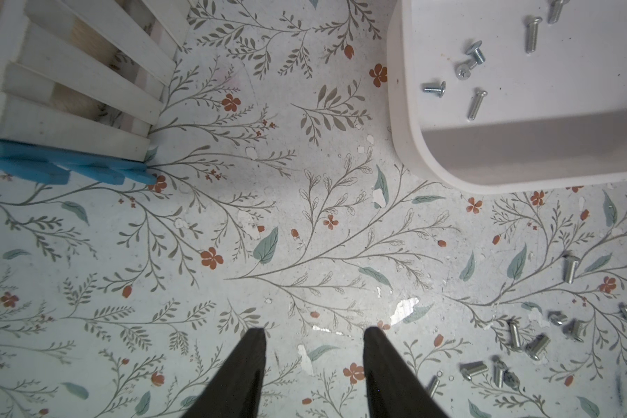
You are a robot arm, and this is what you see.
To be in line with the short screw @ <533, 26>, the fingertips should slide 171 mm right.
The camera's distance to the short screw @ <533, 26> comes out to 188 mm.
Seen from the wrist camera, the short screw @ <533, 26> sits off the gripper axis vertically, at 124 mm up.
